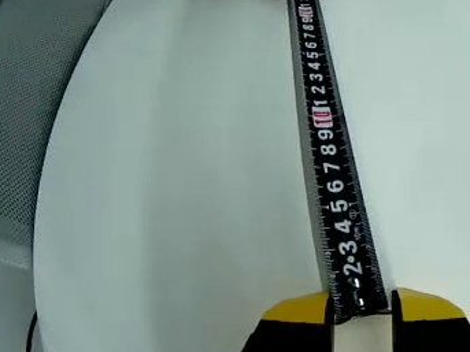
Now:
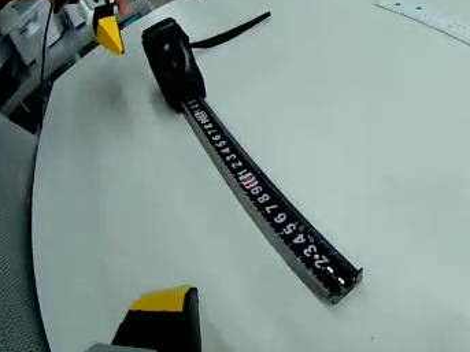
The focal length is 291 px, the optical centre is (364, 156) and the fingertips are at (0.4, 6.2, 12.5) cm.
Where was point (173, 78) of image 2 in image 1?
out of view
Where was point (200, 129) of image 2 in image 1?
[297, 25]
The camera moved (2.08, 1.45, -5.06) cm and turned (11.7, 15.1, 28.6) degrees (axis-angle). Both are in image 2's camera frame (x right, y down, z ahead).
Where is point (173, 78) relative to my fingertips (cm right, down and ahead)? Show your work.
Same point in image 1: out of view, so can't triangulate
Depth by eye ≈ 22.7 cm
Right of the camera ≈ -18.3 cm
Down from the camera ≈ -7.5 cm
From the fingertips = (right, down, depth) - fingertips = (-18.3, -7.5, 22.7) - (0.4, 6.2, 12.5) = (-18.7, -13.7, 10.2) cm
Would closing now pinch that exact spot? no
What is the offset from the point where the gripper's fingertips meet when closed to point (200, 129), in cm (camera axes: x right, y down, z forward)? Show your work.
Same point in image 1: (297, 25)
Lens distortion: too large to triangulate
Depth by eye ≈ 22.6 cm
Right of the camera ≈ -14.4 cm
Down from the camera ≈ -2.4 cm
From the fingertips = (right, down, depth) - fingertips = (-14.4, -2.4, 22.6) - (0.4, 6.2, 12.5) = (-14.8, -8.6, 10.1) cm
Would closing now pinch that exact spot? no
